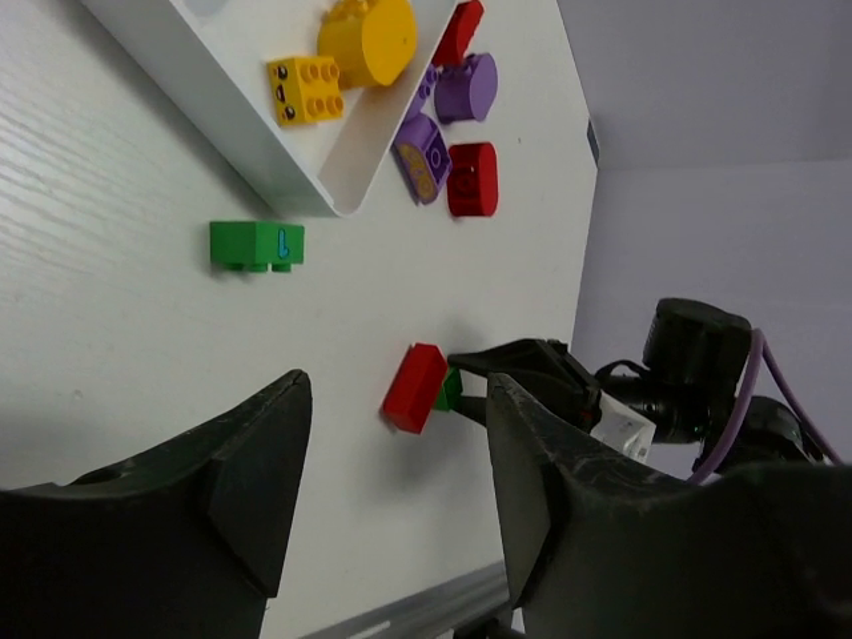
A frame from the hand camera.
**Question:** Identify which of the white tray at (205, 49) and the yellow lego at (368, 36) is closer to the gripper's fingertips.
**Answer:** white tray

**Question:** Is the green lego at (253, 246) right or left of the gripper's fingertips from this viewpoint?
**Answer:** left

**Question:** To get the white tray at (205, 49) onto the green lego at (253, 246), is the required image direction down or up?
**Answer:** down

